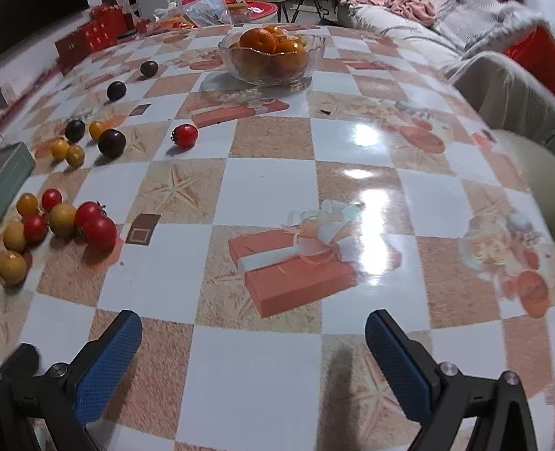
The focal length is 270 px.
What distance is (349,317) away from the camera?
130 millimetres

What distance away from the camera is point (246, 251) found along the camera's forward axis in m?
0.151

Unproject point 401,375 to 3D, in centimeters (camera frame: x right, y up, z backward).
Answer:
(4.4, -5.0, -7.4)

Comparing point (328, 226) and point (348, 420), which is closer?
point (348, 420)

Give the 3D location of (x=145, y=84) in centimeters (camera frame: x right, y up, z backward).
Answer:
(-17.6, 19.9, -29.6)

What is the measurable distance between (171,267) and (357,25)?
1.996 metres

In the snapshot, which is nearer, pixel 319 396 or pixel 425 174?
pixel 319 396

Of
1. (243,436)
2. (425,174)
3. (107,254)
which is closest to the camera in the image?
(243,436)

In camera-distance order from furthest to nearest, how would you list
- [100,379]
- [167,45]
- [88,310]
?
[167,45]
[88,310]
[100,379]

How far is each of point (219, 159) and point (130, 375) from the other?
160mm

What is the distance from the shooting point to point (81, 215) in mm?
146

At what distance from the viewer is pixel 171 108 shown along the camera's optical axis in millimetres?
248

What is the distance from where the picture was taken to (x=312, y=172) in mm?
188

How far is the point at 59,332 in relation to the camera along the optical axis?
0.114 metres

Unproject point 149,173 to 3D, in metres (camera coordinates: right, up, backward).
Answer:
(-0.099, 0.042, -0.189)

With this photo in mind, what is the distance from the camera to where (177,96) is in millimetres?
265

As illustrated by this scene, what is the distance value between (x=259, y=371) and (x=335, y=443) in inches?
2.12

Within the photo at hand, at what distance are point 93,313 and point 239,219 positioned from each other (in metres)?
0.110

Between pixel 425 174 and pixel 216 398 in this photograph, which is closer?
pixel 216 398

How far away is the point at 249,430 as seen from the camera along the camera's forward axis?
95 mm

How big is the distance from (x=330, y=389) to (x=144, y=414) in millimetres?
93

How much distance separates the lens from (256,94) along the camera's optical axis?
10.24 inches

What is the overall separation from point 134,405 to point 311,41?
0.380 meters
